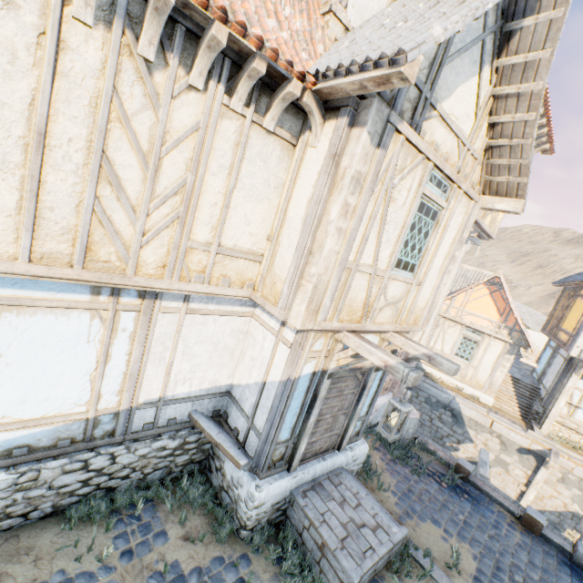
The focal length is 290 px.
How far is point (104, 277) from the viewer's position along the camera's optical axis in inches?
133

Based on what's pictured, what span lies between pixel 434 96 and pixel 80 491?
8.20m

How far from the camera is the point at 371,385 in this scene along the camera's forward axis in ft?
20.3

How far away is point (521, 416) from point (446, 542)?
11.4 metres

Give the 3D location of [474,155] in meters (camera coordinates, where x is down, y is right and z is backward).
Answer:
(-2.60, 3.49, -5.57)

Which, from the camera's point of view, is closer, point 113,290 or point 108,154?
point 108,154

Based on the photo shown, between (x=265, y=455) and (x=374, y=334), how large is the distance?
9.80 feet

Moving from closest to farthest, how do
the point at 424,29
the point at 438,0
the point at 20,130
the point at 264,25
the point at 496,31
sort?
the point at 20,130 < the point at 424,29 < the point at 264,25 < the point at 438,0 < the point at 496,31

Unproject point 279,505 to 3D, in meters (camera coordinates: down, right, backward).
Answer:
(3.92, -0.23, -5.34)

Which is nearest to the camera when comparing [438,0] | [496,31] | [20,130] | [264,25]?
[20,130]

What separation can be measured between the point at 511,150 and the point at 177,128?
593cm

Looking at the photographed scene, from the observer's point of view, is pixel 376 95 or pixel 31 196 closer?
pixel 31 196

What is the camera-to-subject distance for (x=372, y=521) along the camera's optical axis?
532 cm

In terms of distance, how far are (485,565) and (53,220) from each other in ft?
31.5

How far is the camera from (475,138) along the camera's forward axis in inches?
212

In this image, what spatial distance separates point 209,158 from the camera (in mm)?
3662

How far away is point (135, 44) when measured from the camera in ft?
9.32

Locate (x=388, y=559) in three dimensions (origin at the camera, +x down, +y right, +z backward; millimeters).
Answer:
(4929, 1782, -5355)

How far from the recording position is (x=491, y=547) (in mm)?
6527

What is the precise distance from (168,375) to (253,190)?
135 inches

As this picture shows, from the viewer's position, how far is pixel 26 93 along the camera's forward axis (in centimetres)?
256

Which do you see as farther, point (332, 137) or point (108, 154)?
point (332, 137)

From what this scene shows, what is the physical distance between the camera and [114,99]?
289cm
